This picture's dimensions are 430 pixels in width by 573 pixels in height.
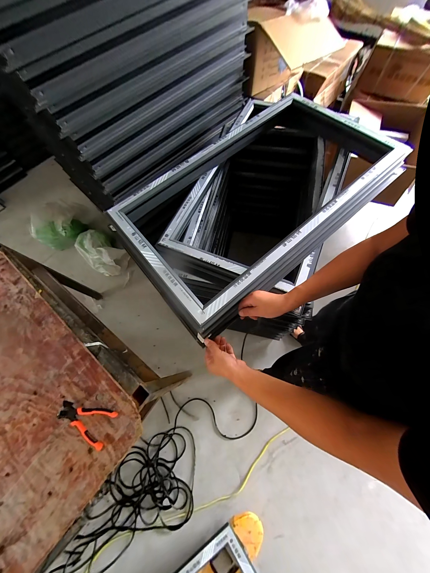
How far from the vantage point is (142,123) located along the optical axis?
795 mm

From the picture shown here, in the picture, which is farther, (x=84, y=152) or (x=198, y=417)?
(x=198, y=417)

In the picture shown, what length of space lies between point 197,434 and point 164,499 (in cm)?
34.4

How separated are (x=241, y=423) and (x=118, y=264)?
4.540ft

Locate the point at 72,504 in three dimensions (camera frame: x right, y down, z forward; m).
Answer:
(-0.384, 0.586, 0.513)

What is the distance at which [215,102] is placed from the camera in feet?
3.177

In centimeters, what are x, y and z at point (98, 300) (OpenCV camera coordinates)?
(-92.4, 11.4, 151.5)

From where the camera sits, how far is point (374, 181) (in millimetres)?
575

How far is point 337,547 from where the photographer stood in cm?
95.0

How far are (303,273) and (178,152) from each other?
0.918 metres

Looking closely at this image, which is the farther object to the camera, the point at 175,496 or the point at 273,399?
the point at 175,496

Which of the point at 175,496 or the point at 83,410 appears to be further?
the point at 175,496

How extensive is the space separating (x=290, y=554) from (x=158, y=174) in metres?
2.030

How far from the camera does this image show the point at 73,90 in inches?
23.26

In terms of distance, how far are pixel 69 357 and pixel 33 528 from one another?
422 millimetres

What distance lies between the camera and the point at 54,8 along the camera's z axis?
0.478 m

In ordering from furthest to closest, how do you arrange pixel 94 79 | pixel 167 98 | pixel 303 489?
pixel 303 489
pixel 167 98
pixel 94 79

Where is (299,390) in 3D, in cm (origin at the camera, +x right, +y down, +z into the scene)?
(16.1, 19.7, 36.3)

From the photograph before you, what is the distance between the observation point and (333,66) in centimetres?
121.5

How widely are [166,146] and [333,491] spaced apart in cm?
191.2

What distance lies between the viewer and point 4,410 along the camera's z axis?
0.600m

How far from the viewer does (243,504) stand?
40.49 inches

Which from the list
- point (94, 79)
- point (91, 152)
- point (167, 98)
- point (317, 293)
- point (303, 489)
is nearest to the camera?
point (317, 293)
